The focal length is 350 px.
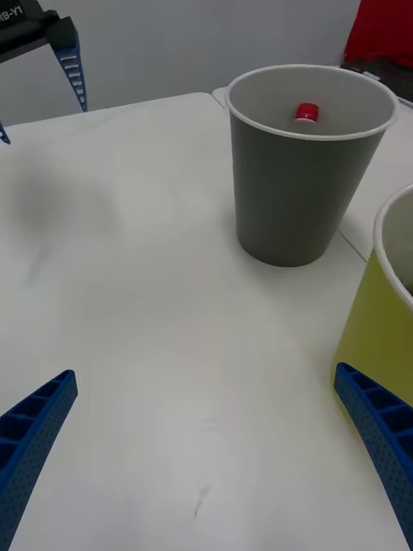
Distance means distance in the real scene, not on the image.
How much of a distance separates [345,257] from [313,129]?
0.673 ft

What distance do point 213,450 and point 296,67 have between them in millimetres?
515

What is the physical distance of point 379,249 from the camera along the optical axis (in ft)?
0.821

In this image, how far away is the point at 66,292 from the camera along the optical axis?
513 millimetres

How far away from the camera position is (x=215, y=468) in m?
0.360

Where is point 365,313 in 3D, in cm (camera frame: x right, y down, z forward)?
(13.5, 3.2, 29.2)

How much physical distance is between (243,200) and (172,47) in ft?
4.422

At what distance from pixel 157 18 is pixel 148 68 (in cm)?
18.7

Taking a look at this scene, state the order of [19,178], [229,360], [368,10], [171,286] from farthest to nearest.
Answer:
[368,10], [19,178], [171,286], [229,360]

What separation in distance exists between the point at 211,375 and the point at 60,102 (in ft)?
5.204

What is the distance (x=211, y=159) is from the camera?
748 millimetres

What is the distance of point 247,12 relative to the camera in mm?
1491

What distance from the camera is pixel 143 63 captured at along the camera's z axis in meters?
1.489

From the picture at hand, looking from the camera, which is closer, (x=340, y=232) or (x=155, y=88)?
(x=340, y=232)

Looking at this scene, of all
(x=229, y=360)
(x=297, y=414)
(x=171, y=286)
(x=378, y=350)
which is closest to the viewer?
(x=378, y=350)

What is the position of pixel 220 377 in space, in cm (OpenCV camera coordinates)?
(1.8, 12.7, 42.6)

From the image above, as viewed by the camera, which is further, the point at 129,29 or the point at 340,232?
the point at 129,29

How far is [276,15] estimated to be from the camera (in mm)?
1541

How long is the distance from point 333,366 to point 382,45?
1162mm

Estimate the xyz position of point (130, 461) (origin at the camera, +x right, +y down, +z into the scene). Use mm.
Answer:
(-81, 199, 363)

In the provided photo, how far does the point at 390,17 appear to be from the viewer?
105.0 centimetres

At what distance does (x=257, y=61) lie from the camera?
1.657 m

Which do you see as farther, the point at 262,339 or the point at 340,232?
the point at 340,232
